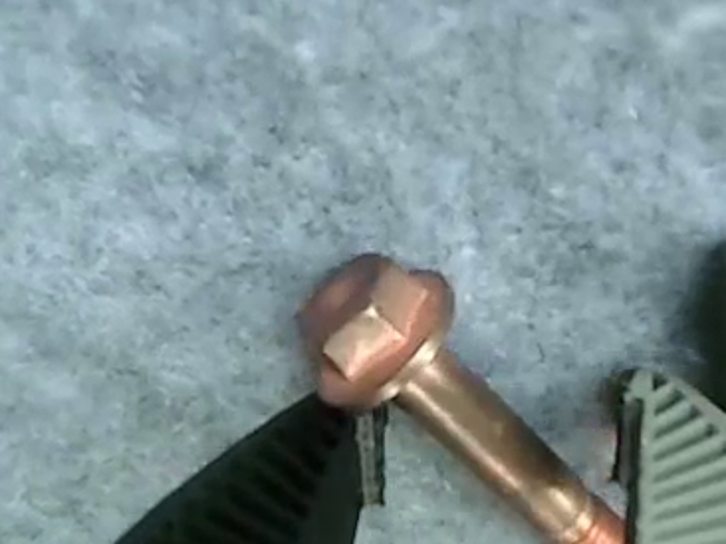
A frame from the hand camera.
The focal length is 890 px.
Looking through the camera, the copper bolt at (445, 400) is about 11 centimetres away.
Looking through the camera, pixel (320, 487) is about 11 centimetres away.
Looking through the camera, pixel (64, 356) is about 12 centimetres away.
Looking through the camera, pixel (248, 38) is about 10 centimetres away.
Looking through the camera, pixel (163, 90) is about 10 centimetres away.
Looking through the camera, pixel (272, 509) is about 10 centimetres away.
